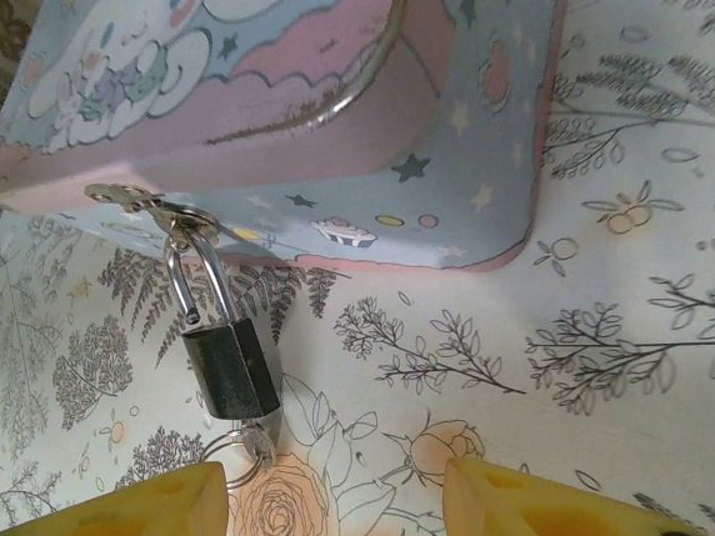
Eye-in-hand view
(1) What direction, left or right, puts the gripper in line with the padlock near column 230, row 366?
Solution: left
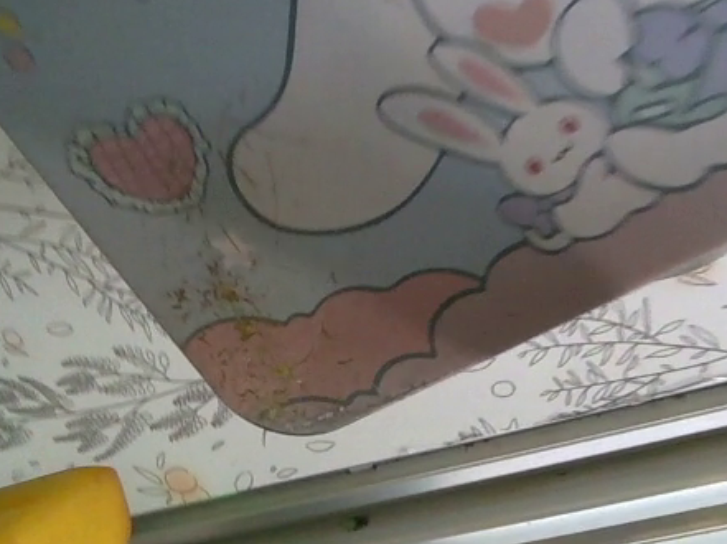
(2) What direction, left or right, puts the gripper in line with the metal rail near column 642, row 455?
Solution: right
